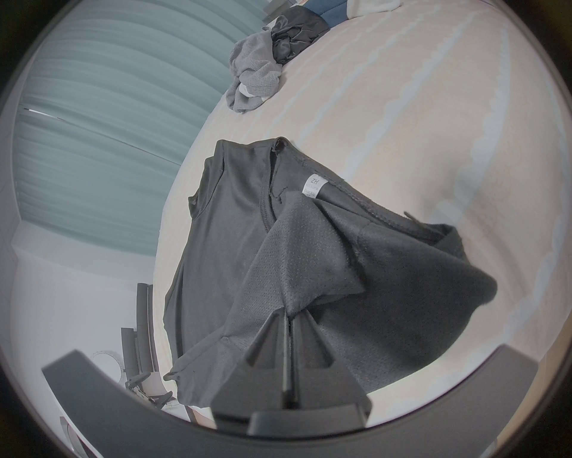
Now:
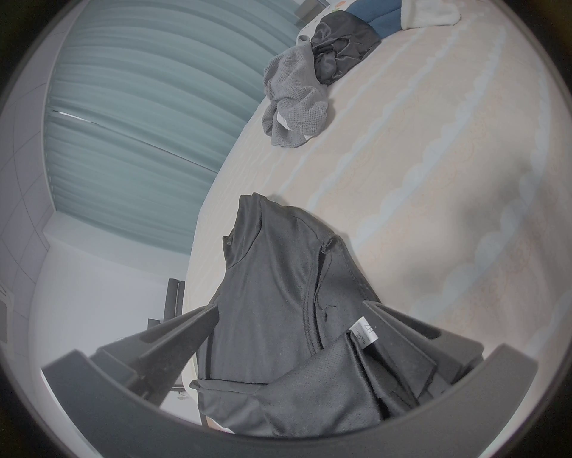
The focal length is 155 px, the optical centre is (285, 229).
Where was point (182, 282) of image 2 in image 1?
[151, 285]
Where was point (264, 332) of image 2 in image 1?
[228, 254]
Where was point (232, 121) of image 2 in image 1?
[196, 112]
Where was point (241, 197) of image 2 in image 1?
[206, 160]
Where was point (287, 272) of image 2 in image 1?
[245, 186]
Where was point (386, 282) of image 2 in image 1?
[323, 153]
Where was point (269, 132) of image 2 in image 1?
[232, 106]
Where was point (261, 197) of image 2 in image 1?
[224, 141]
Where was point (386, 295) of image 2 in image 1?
[325, 160]
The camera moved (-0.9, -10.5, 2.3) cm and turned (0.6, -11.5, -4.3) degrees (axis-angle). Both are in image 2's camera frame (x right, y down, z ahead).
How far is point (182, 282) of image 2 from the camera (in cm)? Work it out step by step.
In image 1: (151, 285)
Lens distortion: too large to triangulate
Estimated depth ≈ 199.8 cm
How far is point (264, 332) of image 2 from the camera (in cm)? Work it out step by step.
In image 1: (228, 254)
Lens distortion: too large to triangulate
Estimated depth ≈ 18.0 cm
